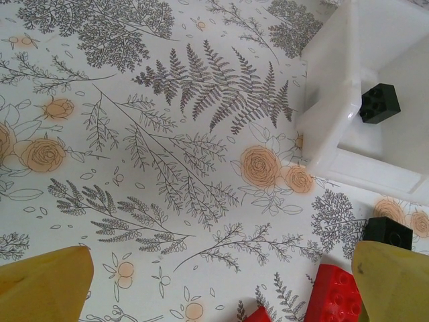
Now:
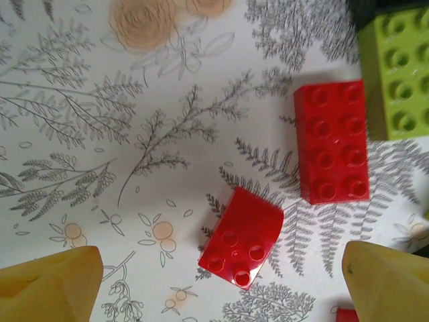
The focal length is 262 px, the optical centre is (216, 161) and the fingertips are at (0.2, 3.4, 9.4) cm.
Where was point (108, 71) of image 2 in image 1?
[224, 180]
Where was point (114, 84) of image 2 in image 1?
[223, 190]
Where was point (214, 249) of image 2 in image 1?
out of view
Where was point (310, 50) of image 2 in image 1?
[336, 245]
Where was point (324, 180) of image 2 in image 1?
out of view
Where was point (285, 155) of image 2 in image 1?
[300, 303]
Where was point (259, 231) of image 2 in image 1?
out of view
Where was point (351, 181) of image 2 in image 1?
out of view
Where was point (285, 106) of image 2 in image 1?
[312, 269]
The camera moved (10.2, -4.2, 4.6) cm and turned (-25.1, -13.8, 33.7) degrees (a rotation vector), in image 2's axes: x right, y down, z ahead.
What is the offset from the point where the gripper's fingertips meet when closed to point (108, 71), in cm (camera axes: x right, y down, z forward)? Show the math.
Match in image 1: (224, 180)
Lens distortion: small
With the camera's turn undone = (224, 180) rotated by (25.1, 13.8, -33.7) degrees = (263, 37)
Disparity in x = 263 - 108 = 155 px
Pixels from centre = 263 - 216 = 47 px
Depth = (focal length * move right - pixels from centre * move ahead) / disparity = (262 * 10.2 - 47 * 4.6) / 155 = (2672.4 - 216.2) / 155 = 2456.2 / 155 = 15.8 cm
Right of the camera = (x - centre x) * depth / focal length = (108 - 216) * 15.8 / 262 = -6.5 cm
Down from the camera = (y - centre y) * depth / focal length = (71 - 161) * 15.8 / 262 = -5.4 cm
Offset = (right, down, depth) - fingertips = (-6.5, -5.4, 15.8) - (0.2, 3.4, 9.4) = (-6.7, -8.8, 6.4) cm
Between the fingers? no
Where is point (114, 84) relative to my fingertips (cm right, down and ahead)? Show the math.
Match in image 1: (223, 190)
Lens distortion: small
With the camera's turn undone = (223, 190) rotated by (25.1, 13.8, -33.7) degrees = (268, 47)
Disparity in x = 268 - 114 = 154 px
Pixels from centre = 268 - 216 = 52 px
Depth = (focal length * move right - pixels from centre * move ahead) / disparity = (262 * 10.2 - 52 * 4.6) / 154 = (2672.4 - 239.2) / 154 = 2433.2 / 154 = 15.8 cm
Right of the camera = (x - centre x) * depth / focal length = (114 - 216) * 15.8 / 262 = -6.2 cm
Down from the camera = (y - centre y) * depth / focal length = (84 - 161) * 15.8 / 262 = -4.6 cm
Offset = (right, down, depth) - fingertips = (-6.2, -4.6, 15.8) - (0.2, 3.4, 9.4) = (-6.4, -8.0, 6.4) cm
Between the fingers? no
